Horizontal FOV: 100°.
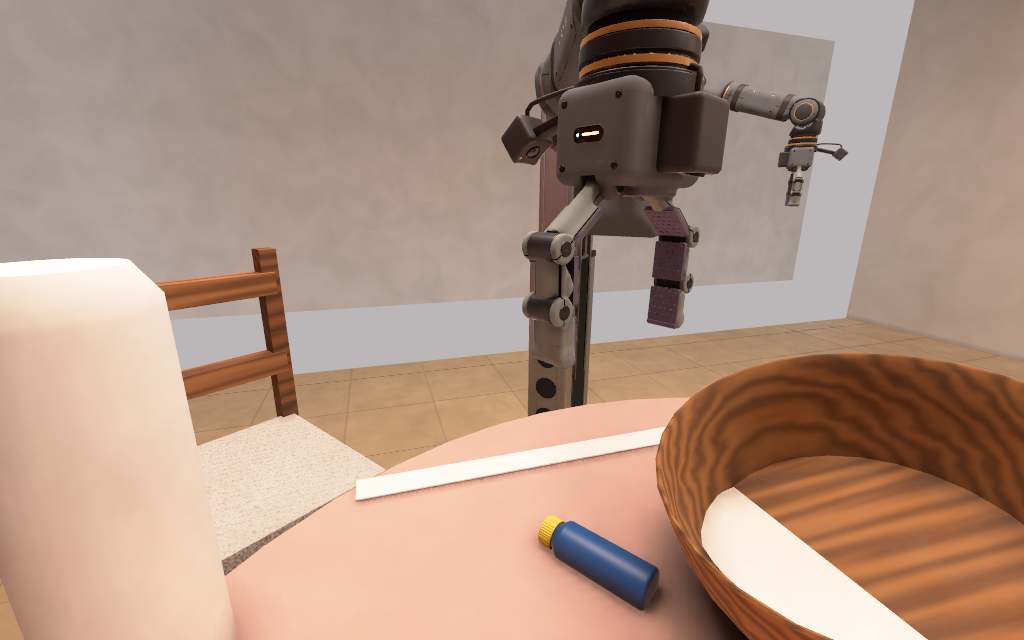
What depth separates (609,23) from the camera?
21.5cm

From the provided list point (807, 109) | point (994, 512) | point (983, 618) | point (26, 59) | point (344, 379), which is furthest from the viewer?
point (26, 59)

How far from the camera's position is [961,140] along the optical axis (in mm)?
3259

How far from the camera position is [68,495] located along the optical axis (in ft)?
0.70

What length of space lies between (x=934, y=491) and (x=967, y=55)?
15.101 feet

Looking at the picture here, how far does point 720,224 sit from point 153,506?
6191 mm

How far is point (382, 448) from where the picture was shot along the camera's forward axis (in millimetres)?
1940

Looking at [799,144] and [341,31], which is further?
[341,31]

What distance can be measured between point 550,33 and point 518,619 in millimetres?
5095

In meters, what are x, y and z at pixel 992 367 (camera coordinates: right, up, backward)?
(3.247, -0.321, -2.929)

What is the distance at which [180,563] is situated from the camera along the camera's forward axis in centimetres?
26.0

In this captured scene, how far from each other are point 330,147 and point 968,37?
5126mm

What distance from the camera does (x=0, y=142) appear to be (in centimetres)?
334.9

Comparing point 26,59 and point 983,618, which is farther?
point 26,59

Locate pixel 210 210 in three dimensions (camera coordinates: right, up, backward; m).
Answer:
(-2.693, 0.978, -3.871)

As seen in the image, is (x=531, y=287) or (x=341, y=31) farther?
(x=341, y=31)

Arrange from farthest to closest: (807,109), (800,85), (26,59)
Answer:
(800,85) → (26,59) → (807,109)

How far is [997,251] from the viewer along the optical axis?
3117mm

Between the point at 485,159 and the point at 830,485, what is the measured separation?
4.48 metres

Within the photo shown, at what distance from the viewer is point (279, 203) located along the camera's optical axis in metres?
4.02

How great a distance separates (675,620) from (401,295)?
14.611 feet

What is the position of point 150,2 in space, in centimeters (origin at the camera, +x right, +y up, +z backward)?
(-283.9, 249.3, -340.3)

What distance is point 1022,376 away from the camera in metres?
2.78
